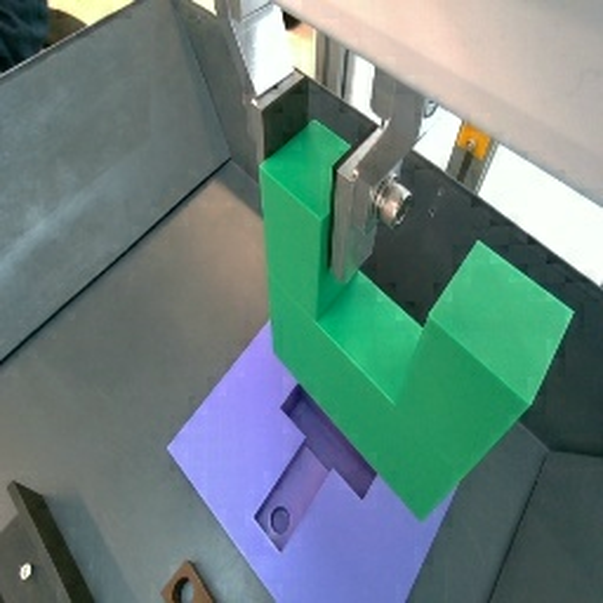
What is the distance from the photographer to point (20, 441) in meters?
0.41

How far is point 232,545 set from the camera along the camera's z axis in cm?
37.2

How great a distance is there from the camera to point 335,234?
0.417 ft

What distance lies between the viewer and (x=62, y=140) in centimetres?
48.3

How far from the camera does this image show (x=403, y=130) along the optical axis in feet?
0.33

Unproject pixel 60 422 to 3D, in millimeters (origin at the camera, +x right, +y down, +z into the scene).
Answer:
(-273, 106, 424)

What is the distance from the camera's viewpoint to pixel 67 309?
488 mm

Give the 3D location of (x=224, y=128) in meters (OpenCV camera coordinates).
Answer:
(-0.112, -0.209, 0.589)

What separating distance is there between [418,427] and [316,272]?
58 mm

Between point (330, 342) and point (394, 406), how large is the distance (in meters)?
0.03

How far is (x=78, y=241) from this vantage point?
0.49 m

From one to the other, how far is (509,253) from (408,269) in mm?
129

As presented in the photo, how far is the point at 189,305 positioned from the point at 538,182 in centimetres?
49.5

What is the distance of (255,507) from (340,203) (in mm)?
280

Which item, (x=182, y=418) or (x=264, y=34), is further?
(x=182, y=418)

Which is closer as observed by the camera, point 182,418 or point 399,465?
point 399,465

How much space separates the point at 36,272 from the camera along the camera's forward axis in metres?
0.47

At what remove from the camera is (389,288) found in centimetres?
50.1

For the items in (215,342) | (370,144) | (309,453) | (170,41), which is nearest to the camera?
(370,144)

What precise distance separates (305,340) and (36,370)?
0.43m

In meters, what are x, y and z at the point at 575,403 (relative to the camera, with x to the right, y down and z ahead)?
(0.280, 0.077, 0.362)

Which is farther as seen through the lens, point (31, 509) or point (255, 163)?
point (255, 163)

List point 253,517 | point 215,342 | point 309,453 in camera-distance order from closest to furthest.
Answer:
point 253,517, point 309,453, point 215,342
